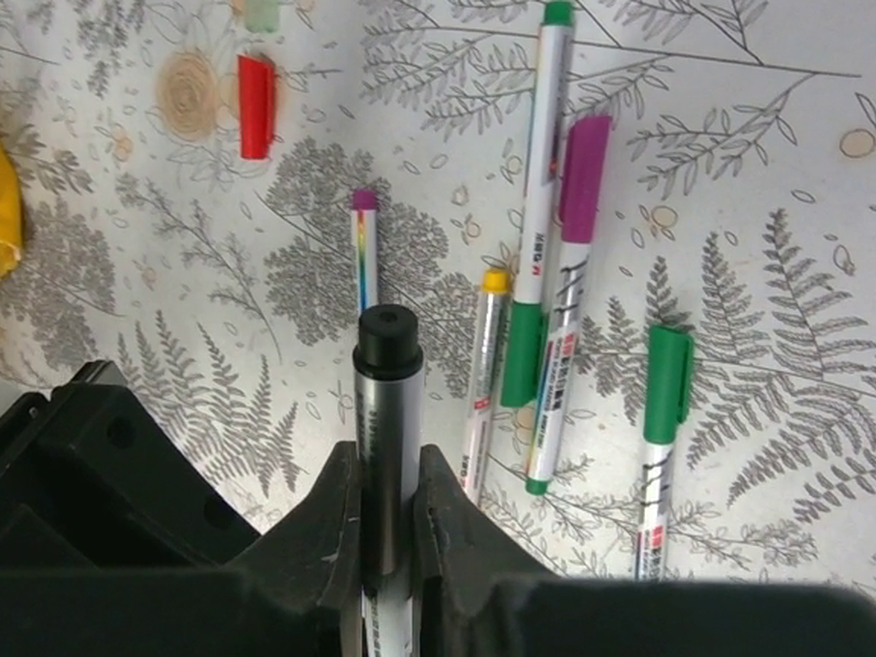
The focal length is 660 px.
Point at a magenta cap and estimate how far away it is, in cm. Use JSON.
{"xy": [589, 136], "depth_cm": 21.6}
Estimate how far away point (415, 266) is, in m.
0.270
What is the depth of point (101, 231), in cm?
35.5
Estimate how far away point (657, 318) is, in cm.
23.0
